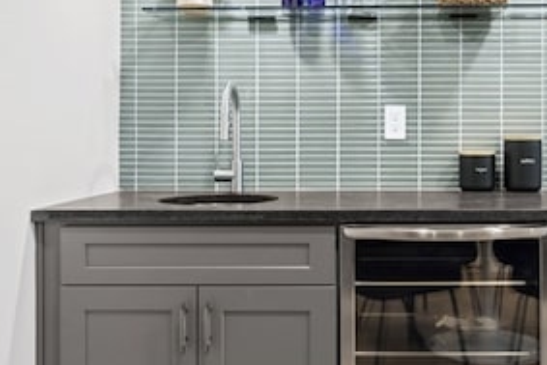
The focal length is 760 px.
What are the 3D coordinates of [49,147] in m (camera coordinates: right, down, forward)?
(-0.66, -0.11, 2.34)

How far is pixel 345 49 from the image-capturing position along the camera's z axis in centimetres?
282

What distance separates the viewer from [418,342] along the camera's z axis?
2.19m

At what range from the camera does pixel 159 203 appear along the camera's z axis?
2487 mm

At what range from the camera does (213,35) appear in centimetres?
288

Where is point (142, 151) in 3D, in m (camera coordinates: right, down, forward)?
(-0.49, -0.12, 2.94)

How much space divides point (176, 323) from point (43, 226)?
47 cm

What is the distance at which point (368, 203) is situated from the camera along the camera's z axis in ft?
7.56

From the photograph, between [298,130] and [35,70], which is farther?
[298,130]

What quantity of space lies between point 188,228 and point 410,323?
69 centimetres

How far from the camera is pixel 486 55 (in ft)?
9.04

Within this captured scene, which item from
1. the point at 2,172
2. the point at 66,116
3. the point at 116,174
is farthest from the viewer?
the point at 116,174

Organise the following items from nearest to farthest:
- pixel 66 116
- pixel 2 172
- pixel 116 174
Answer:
pixel 2 172 → pixel 66 116 → pixel 116 174

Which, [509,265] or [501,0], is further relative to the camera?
[501,0]

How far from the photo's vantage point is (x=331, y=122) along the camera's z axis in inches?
112

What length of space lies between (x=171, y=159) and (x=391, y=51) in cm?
92

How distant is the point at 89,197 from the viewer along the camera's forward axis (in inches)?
104

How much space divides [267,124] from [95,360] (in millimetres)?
1054

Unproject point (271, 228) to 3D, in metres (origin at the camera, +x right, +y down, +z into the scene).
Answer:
(0.00, 0.13, 2.20)

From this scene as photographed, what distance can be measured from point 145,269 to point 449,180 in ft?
3.91

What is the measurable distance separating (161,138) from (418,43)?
1029 millimetres

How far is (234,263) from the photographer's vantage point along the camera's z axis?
2214mm

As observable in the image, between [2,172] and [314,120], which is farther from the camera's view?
[314,120]
